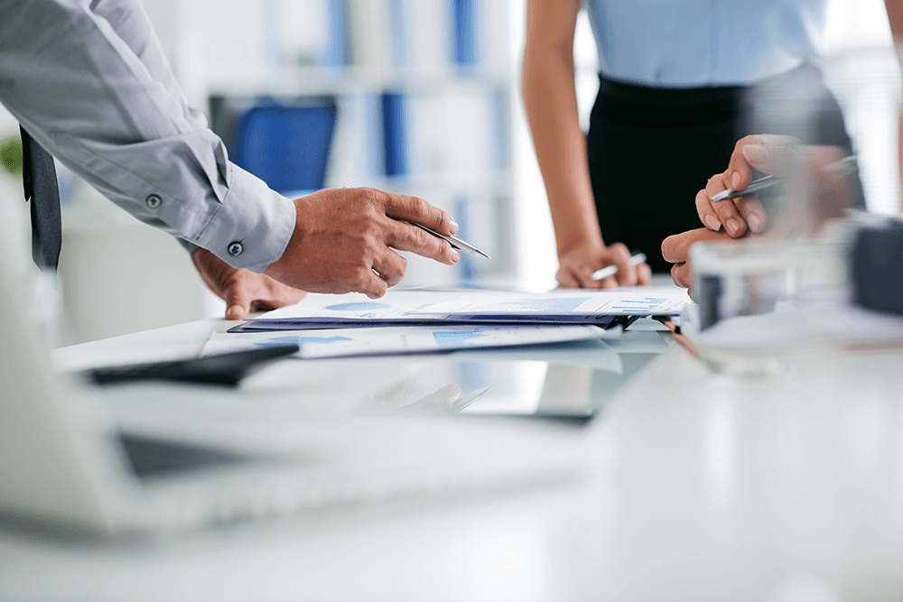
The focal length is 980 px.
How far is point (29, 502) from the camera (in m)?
0.49
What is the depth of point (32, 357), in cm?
47.7
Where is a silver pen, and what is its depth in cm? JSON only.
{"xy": [776, 180], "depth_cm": 83.5}
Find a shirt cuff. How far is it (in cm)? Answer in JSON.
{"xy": [249, 223], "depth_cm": 95.8}
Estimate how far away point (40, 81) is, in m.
0.88
